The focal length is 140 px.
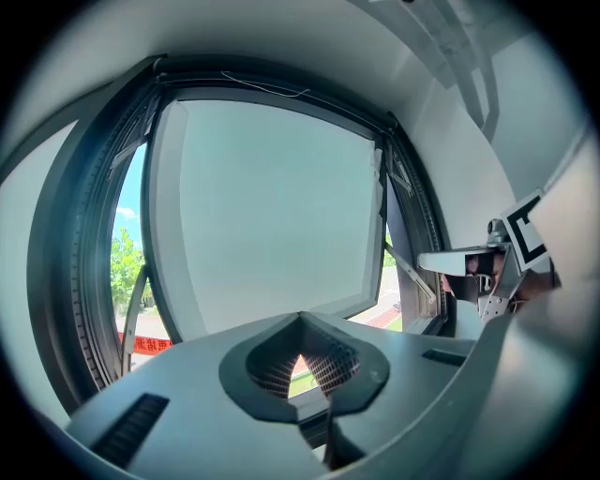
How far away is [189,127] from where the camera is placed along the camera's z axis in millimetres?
266

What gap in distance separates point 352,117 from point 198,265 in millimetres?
675

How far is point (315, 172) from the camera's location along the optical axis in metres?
0.436

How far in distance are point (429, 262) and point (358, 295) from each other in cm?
48.5

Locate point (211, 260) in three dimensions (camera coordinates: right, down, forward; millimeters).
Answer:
(-237, 56, 338)

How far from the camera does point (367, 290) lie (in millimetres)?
606

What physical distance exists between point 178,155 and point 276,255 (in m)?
0.392

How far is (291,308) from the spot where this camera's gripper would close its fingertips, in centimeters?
39.2

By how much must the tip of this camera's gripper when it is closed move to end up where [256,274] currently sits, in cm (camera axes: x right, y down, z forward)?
(-13.6, 4.8, 28.3)

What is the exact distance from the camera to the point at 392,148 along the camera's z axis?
1.512 feet

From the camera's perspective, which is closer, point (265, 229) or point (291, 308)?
point (265, 229)

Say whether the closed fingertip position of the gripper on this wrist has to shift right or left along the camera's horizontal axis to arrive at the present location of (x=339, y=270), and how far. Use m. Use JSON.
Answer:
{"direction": "right", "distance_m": 0.141}

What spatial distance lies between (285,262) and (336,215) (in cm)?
23.7

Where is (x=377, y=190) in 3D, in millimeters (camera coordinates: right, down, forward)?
(321, -204, 533)

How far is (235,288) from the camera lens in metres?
0.371

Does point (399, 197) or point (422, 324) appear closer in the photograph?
point (422, 324)

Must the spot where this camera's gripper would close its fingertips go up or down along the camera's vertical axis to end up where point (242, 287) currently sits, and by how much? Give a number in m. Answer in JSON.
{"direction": "down", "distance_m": 0.085}

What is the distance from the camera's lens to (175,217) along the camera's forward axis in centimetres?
28.9

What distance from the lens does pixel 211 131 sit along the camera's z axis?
0.963 ft

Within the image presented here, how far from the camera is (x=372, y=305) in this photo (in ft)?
1.904

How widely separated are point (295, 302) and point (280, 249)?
0.193 meters

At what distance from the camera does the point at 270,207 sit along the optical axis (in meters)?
0.390

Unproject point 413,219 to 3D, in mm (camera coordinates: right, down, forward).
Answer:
(422, -73, 443)

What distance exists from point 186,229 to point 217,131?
0.916 feet

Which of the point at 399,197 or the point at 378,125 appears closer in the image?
the point at 378,125
